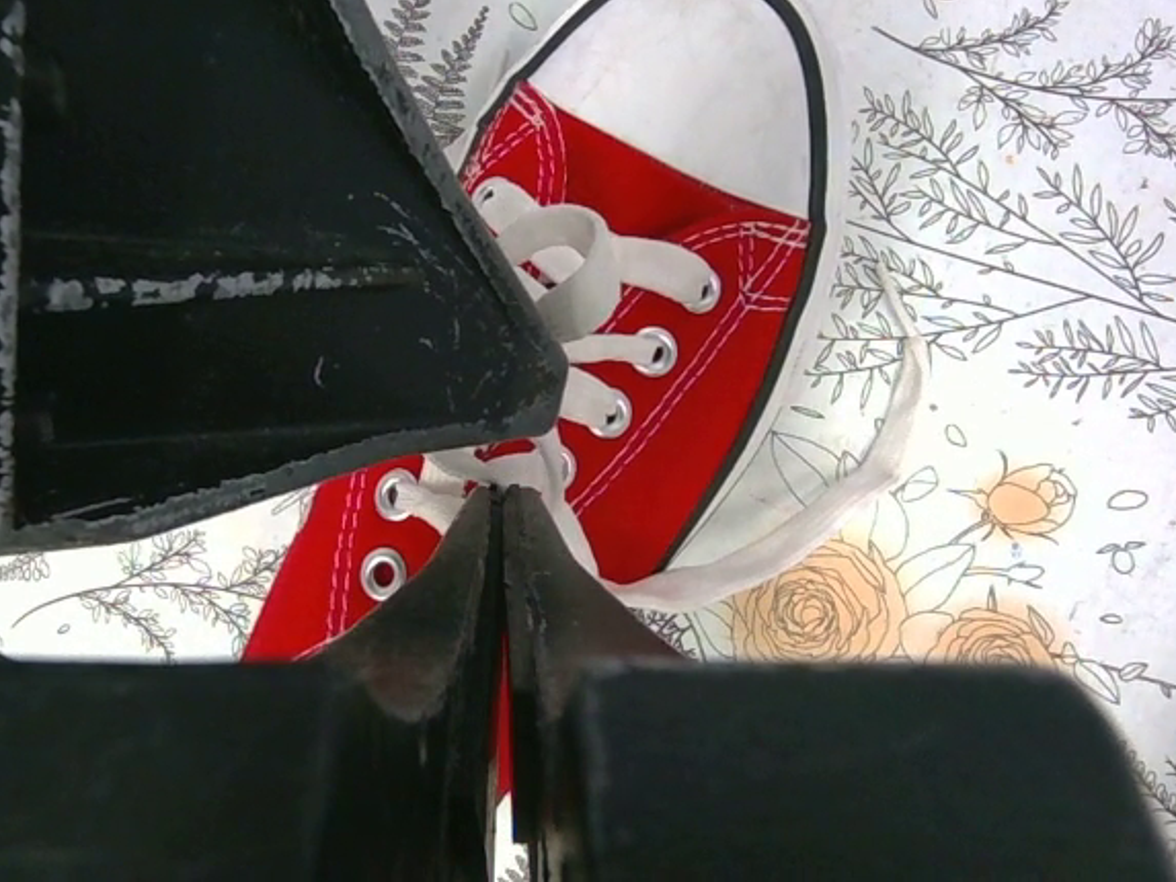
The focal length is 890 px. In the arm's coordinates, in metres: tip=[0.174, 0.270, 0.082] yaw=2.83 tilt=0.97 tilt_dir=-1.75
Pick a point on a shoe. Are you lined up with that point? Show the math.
Shoe: pixel (649, 163)
Spot straight below the gripper: (567, 495)
Gap right in the image ≈ 0.024 m
Gap up in the image ≈ 0.070 m
Image right, in the arm's axes = (cos(yaw), sin(yaw)) = (cos(2.83), sin(2.83)) = (-0.952, 0.307)
Image up, in the arm's axes = (-sin(yaw), cos(yaw)) = (-0.307, -0.952)
Move = gap right × image right + gap up × image up = 0.024 × (-0.952, 0.307) + 0.070 × (-0.307, -0.952) = (-0.044, -0.059) m
Goal = tip + move = (0.174, 0.270) + (-0.044, -0.059) = (0.130, 0.211) m
Length of the move = √((-0.044)² + (-0.059)²) = 0.074 m
Lined up (within 0.02 m)? 0.074 ≥ 0.02, so no
